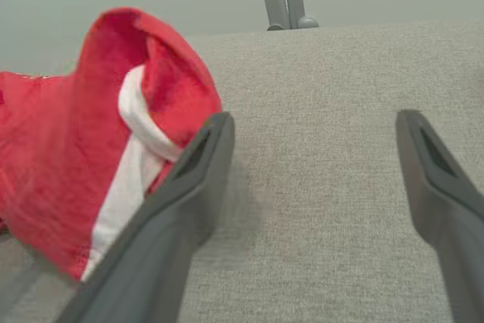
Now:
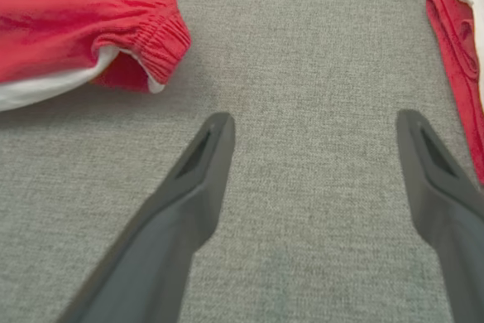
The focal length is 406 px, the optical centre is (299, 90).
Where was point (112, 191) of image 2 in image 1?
[289, 265]
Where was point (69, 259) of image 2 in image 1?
[269, 320]
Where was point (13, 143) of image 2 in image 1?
hidden
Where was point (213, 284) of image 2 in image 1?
out of view
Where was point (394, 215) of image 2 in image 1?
out of view
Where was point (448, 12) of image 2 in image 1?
out of view
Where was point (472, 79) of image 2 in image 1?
out of view
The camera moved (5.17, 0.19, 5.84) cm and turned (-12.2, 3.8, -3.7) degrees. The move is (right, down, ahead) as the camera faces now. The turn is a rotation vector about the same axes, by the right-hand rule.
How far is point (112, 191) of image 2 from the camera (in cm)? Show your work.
In image 1: (289, 265)
Lens distortion: small
With the camera's turn undone = (289, 265) rotated by (12.2, -3.8, 3.7) degrees = (255, 169)
Disparity in x = 255 - 112 = 143 px
Pixels from centre = 255 - 299 = -44 px
Depth = (focal length * move right - pixels from centre * move ahead) / disparity = (406 * 5.17 - (-44) * 5.84) / 143 = (2099.02 - (-256.96)) / 143 = 2355.98 / 143 = 16.5 cm
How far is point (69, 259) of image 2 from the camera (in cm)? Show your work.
In image 1: (269, 320)
Lens distortion: small
With the camera's turn undone = (269, 320) rotated by (12.2, -3.8, 3.7) degrees = (235, 215)
Disparity in x = 235 - 69 = 166 px
Pixels from centre = 235 - 299 = -64 px
Depth = (focal length * move right - pixels from centre * move ahead) / disparity = (406 * 5.17 - (-64) * 5.84) / 166 = (2099.02 - (-373.76)) / 166 = 2472.78 / 166 = 14.9 cm
